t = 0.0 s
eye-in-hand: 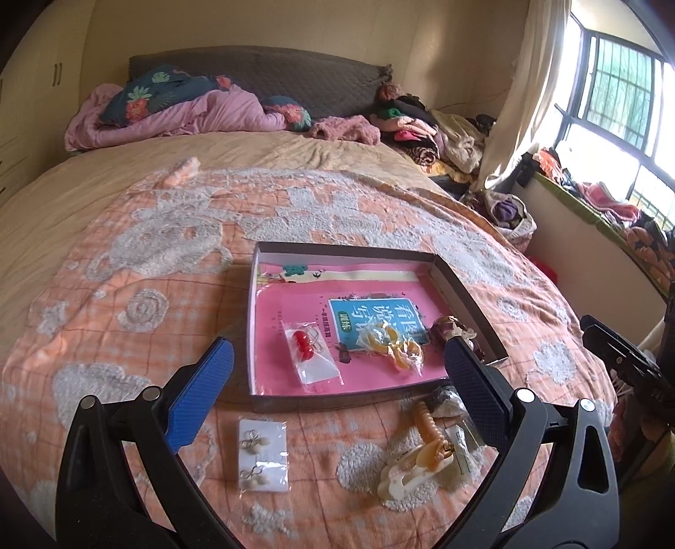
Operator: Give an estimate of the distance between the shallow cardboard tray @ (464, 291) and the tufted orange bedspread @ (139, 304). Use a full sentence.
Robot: The shallow cardboard tray @ (464, 291) and the tufted orange bedspread @ (139, 304) are 17.8 in apart.
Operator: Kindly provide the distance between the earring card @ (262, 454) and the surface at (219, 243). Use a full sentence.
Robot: A straight line from the earring card @ (262, 454) to the surface at (219, 243) would be 12.4 in long.
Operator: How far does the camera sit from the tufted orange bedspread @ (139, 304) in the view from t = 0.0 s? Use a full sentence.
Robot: The tufted orange bedspread @ (139, 304) in the view from t = 0.0 s is at a depth of 10.0 in.
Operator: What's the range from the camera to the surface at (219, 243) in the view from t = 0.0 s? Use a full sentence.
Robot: The photo places the surface at (219, 243) in the view from t = 0.0 s at a depth of 15.0 in.
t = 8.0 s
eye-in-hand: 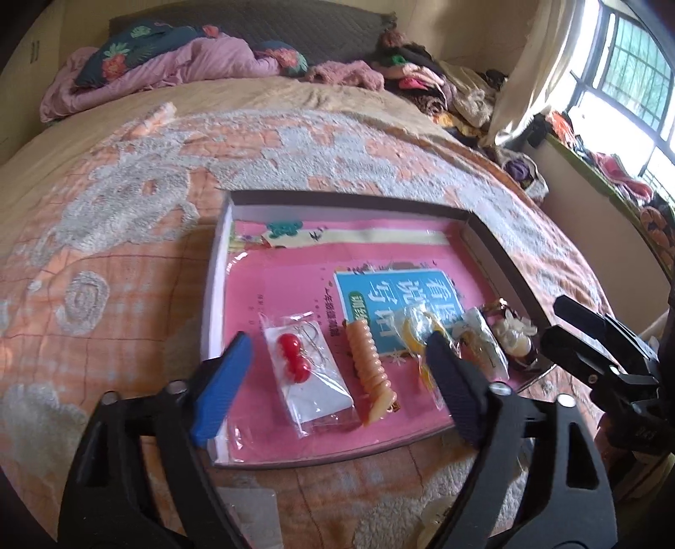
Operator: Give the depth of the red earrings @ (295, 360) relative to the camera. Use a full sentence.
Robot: The estimated depth of the red earrings @ (295, 360) from the camera is 5.9 in.
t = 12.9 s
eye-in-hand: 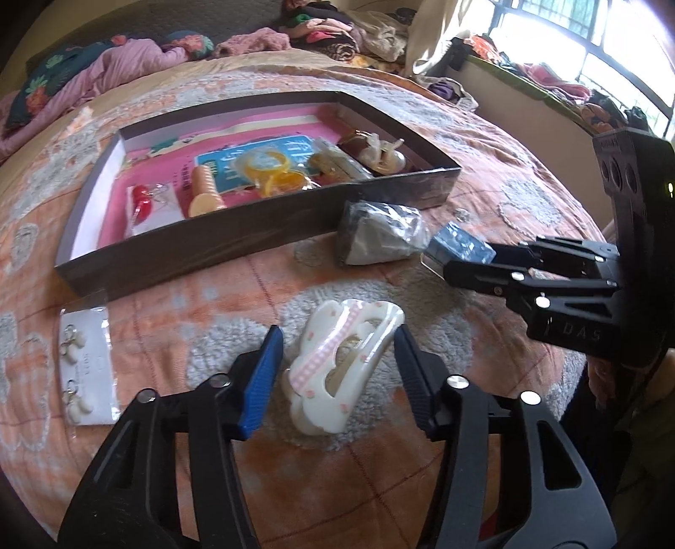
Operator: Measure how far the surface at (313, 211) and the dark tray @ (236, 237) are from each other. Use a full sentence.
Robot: A string stretched from the surface at (313, 211) to the dark tray @ (236, 237) would measure 1.8 in.
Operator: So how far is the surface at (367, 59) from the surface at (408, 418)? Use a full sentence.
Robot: The actual distance between the surface at (367, 59) and the surface at (408, 418) is close to 70.7 in.
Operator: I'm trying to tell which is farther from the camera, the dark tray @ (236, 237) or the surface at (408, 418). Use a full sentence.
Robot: Of the pair the dark tray @ (236, 237) and the surface at (408, 418), the one farther out is the dark tray @ (236, 237).
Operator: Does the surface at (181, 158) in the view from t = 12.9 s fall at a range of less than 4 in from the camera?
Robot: no
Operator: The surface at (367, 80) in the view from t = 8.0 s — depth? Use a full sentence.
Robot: Judging by eye, the surface at (367, 80) in the view from t = 8.0 s is 41.6 in from the camera.
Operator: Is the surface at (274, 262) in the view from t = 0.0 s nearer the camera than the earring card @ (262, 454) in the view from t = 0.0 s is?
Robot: no
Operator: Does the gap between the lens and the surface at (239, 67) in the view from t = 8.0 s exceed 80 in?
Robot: no
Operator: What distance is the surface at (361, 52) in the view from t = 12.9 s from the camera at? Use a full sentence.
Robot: The depth of the surface at (361, 52) in the view from t = 12.9 s is 48.1 in.
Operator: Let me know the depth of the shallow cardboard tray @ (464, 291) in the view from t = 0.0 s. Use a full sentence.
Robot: The range from the camera to the shallow cardboard tray @ (464, 291) in the view from t = 0.0 s is 14.2 in.
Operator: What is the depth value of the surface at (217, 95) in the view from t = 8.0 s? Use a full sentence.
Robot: The distance between the lens and the surface at (217, 95) in the view from t = 8.0 s is 25.9 in.
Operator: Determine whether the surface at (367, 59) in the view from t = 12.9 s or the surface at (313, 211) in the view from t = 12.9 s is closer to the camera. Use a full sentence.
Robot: Between the surface at (367, 59) in the view from t = 12.9 s and the surface at (313, 211) in the view from t = 12.9 s, the one more in the foreground is the surface at (313, 211) in the view from t = 12.9 s.
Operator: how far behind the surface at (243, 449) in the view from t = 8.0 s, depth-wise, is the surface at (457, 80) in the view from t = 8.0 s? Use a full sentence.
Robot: Taking the surface at (243, 449) in the view from t = 8.0 s as the reference, the surface at (457, 80) in the view from t = 8.0 s is farther away by 44.0 in.
